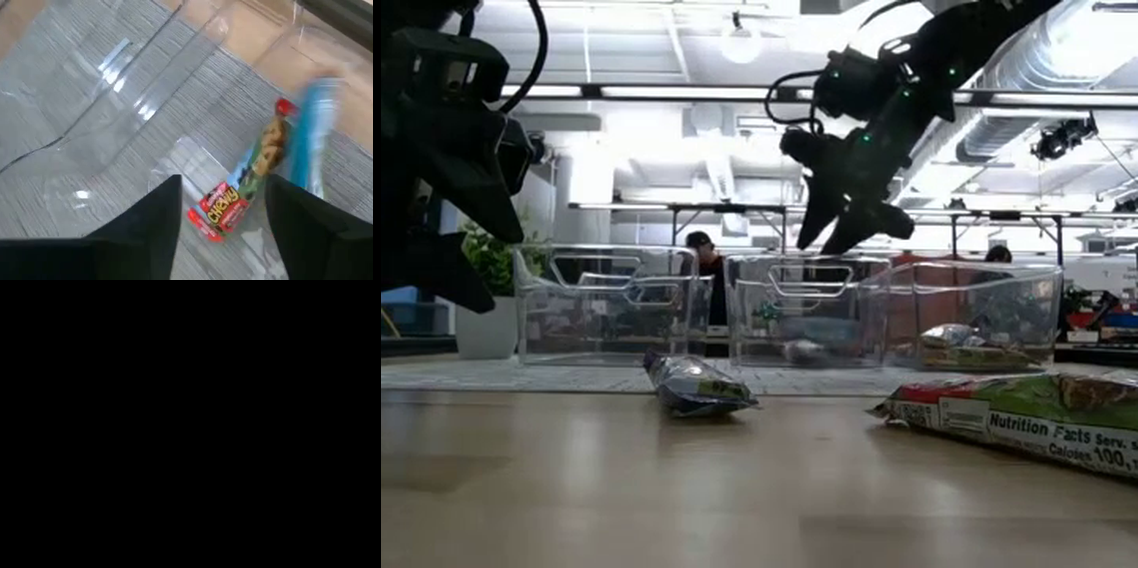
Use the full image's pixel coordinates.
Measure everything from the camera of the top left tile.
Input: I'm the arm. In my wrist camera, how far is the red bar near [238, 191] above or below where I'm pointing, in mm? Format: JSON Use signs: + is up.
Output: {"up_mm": -57}
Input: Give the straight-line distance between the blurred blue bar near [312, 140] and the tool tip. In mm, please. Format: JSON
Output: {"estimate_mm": 131}
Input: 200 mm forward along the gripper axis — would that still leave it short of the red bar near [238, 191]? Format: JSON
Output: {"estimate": false}
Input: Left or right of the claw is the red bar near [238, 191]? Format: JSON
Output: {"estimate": "right"}
